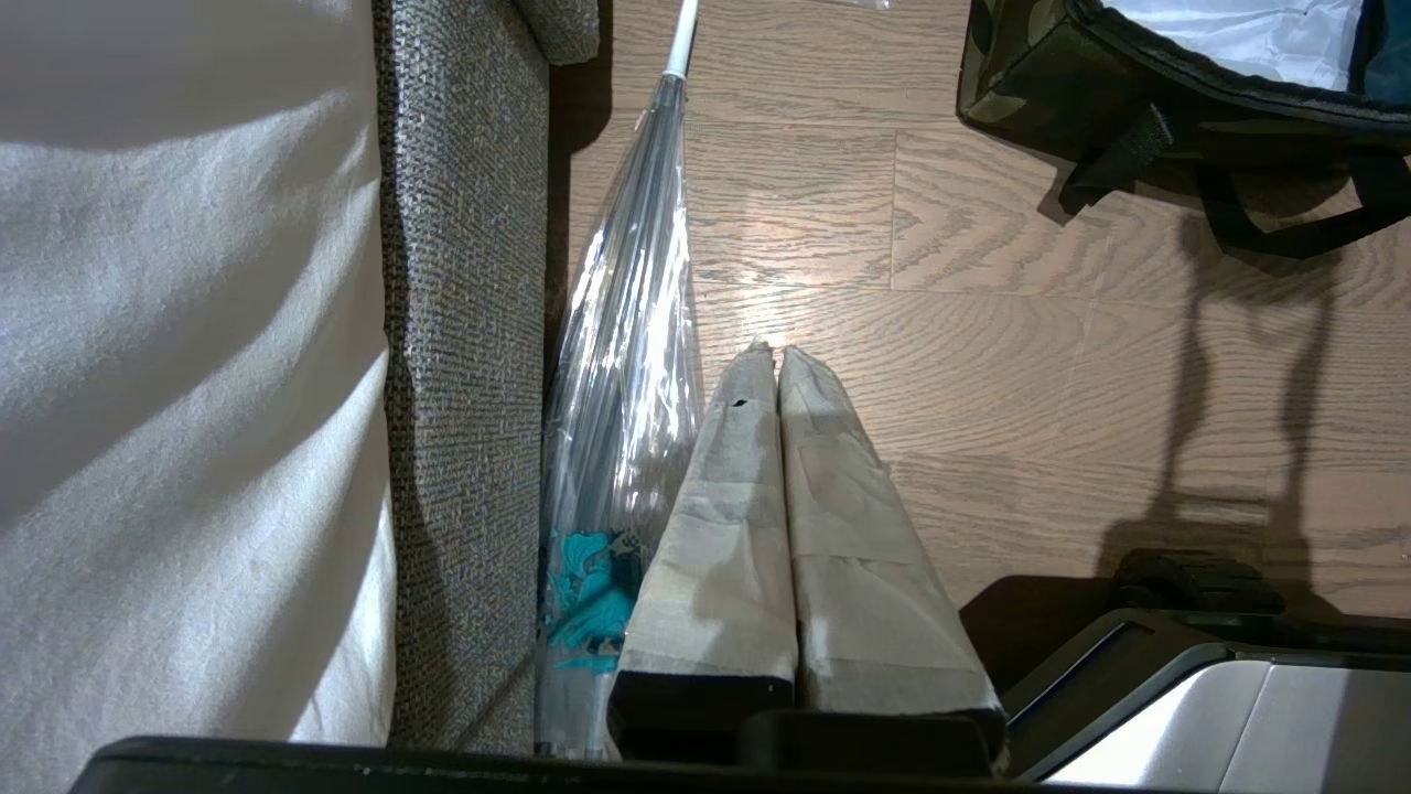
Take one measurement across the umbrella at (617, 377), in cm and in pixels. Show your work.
Physical size: about 11.4 cm
Edge pixels: (556, 365), (701, 394)
Apparent size = sqrt((701 - 556)^2 + (394 - 365)^2) = 148 px
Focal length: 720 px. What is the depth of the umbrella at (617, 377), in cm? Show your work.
Distance = focal length * physical size / apparent size = 720 * 11.4 / 148 = 55.5 cm
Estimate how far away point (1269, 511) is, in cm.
58.1
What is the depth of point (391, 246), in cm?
27.3
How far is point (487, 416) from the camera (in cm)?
35.9
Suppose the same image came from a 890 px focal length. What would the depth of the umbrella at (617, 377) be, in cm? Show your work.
Distance = focal length * physical size / apparent size = 890 * 11.4 / 148 = 68.6 cm
